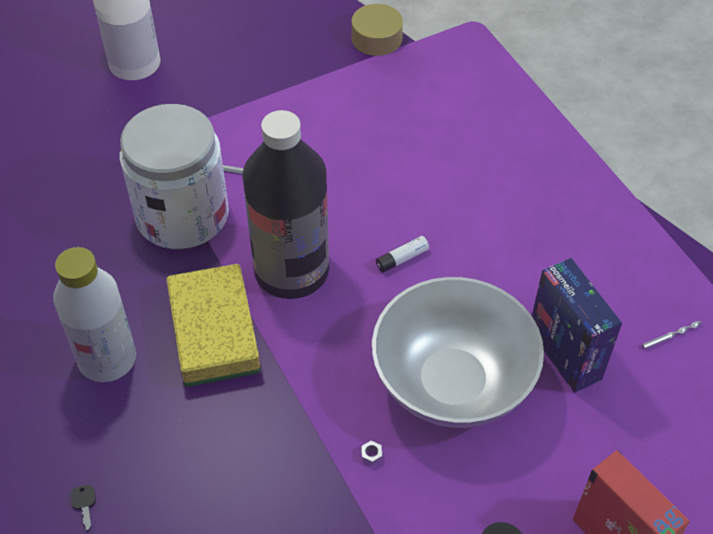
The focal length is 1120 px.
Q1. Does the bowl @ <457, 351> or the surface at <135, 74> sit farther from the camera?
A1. the surface at <135, 74>

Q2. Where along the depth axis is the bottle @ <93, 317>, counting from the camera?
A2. 0.879 metres

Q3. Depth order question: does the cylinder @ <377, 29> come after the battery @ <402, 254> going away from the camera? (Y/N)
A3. Y

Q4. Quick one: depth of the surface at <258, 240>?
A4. 0.954 metres

